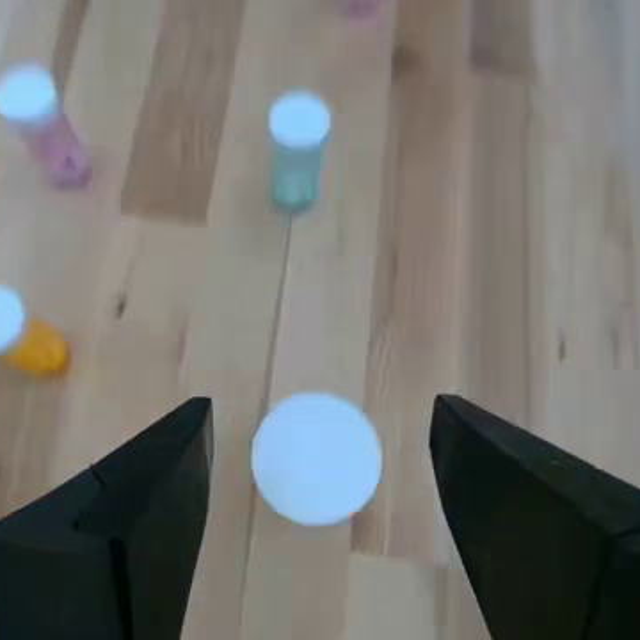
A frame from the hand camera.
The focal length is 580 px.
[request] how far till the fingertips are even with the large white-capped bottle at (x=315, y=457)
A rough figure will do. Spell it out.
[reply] Three inches.
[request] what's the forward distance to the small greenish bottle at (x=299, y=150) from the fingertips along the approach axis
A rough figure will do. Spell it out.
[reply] Six inches.
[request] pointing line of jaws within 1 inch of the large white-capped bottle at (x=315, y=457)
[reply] No.
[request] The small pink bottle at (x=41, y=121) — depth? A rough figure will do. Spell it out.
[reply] Ten inches.
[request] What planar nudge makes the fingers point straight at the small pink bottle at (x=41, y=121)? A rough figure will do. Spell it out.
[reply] Left by four inches and up by two inches.
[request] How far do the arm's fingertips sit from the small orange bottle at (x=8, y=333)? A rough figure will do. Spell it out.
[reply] Six inches.
